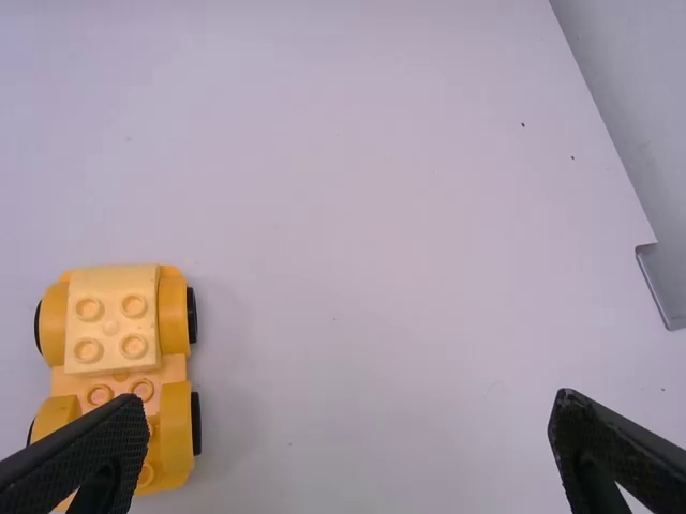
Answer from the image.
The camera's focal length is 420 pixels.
In camera coordinates, pixel (x=546, y=330) has a depth of twenty-seven centimetres.
Of pixel (x=309, y=323) and pixel (x=185, y=398), the one farther from the camera is pixel (x=309, y=323).
Seen from the camera, pixel (x=46, y=341) lies at a depth of sixteen centimetres.
Pixel (x=374, y=338) sits twenty-three centimetres from the camera.
From the lens, pixel (x=307, y=36) is about twenty-nine centimetres away.
Relative to the camera, pixel (x=326, y=490) sits at a depth of twenty centimetres.
